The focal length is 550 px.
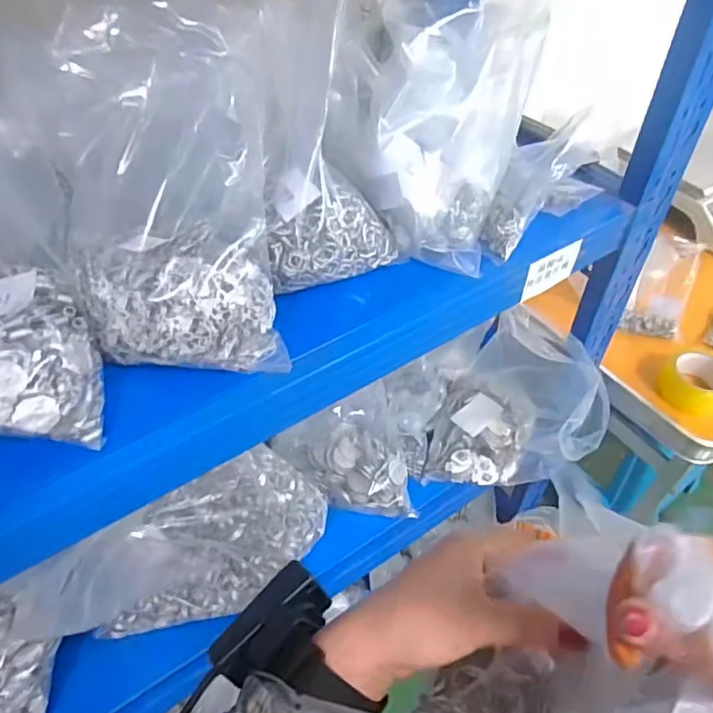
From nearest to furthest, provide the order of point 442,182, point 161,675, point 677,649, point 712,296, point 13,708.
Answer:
point 677,649
point 442,182
point 13,708
point 161,675
point 712,296

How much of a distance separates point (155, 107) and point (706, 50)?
0.475 meters

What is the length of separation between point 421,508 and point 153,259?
1.972 feet

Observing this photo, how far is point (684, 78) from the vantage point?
499 mm

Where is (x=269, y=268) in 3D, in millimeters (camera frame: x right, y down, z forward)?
(-74, -75, 477)

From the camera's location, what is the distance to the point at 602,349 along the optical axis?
2.691 feet

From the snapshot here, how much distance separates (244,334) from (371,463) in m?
0.449

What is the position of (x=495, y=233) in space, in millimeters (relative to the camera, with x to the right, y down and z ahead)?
(140, -124, 552)

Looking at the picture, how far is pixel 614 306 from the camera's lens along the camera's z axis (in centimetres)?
74.3

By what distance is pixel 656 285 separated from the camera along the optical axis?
0.923 metres

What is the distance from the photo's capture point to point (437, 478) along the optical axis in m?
0.892

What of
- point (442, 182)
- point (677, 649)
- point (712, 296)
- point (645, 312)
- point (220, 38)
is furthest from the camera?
point (712, 296)

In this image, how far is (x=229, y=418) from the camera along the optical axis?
515 millimetres

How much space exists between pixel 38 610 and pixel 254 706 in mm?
570

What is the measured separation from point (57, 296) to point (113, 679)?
56.7 centimetres

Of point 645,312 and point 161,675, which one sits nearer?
point 161,675

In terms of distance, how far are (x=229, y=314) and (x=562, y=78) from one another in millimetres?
876

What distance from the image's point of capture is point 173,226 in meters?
0.449

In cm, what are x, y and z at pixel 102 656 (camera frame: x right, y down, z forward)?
(-33.9, 40.2, 74.9)

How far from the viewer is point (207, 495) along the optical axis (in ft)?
2.520

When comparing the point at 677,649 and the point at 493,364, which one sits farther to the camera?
the point at 493,364

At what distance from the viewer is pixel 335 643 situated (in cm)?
28.8

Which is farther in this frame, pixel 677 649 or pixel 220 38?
pixel 220 38
